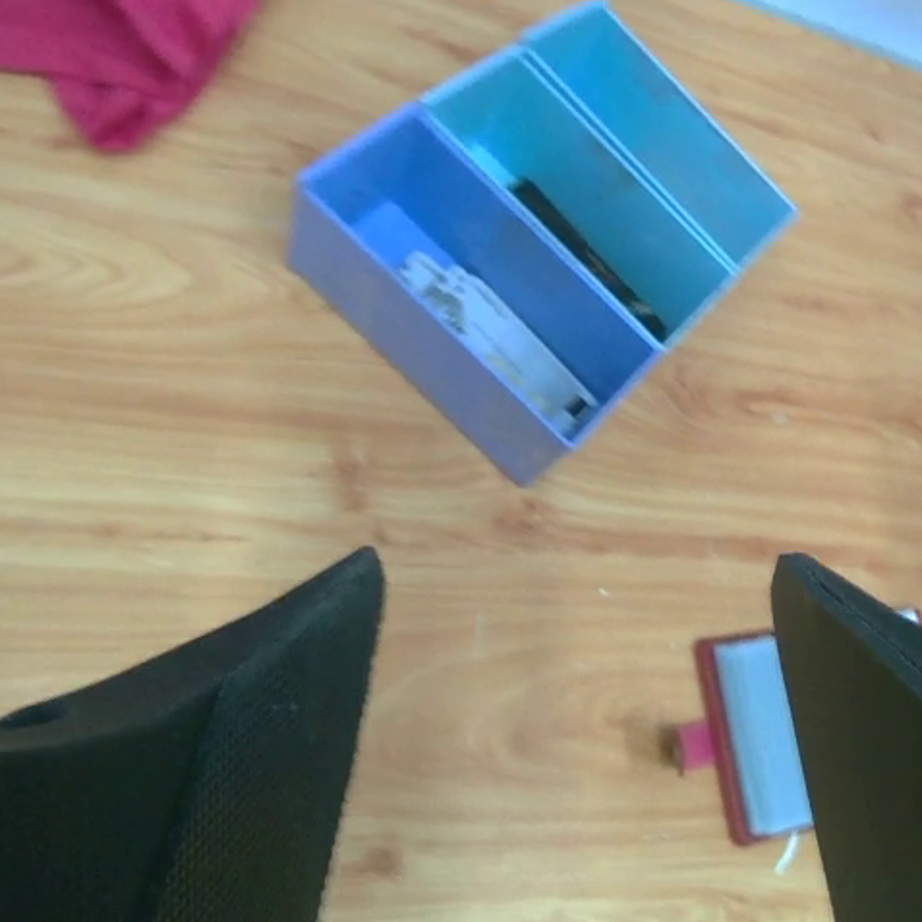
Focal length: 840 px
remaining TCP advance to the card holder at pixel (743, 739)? approx. 8.6 centimetres
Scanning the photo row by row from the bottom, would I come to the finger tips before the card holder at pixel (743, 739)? no
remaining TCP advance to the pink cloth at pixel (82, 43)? approx. 32.2 centimetres
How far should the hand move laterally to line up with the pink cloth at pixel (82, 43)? left 24.7 centimetres
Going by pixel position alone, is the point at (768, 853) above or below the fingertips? below
